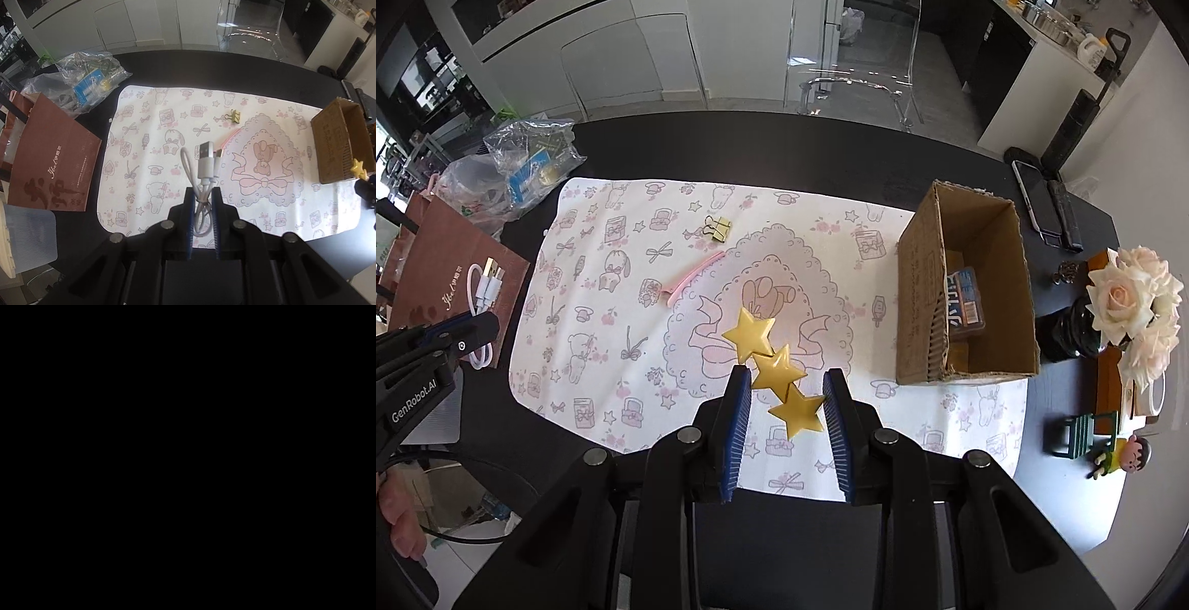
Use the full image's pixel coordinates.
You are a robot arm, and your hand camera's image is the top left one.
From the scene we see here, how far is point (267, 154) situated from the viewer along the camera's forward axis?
0.368 meters

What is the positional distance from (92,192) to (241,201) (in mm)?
364

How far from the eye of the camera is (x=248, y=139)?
1.254 feet

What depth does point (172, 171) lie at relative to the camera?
372mm

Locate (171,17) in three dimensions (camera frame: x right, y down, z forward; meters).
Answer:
(-0.187, -1.263, 1.188)

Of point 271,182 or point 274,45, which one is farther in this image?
point 274,45

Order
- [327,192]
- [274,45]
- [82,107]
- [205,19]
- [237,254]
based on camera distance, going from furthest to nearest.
1. [205,19]
2. [274,45]
3. [82,107]
4. [327,192]
5. [237,254]

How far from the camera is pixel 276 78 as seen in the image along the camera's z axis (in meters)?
0.432

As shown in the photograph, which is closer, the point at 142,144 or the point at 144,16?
the point at 142,144

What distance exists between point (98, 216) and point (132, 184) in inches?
5.18

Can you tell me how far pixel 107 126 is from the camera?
416 millimetres

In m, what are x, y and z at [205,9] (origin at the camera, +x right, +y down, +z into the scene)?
(0.127, -1.241, 1.047)

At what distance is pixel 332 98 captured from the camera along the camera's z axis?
1.326 feet

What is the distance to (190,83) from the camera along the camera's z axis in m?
0.438

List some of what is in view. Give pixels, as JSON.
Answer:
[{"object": "coiled white USB cable", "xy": [203, 175]}]

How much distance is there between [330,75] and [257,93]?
5.324 ft

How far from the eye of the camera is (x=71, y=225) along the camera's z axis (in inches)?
13.77

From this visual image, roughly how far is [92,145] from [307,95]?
642mm
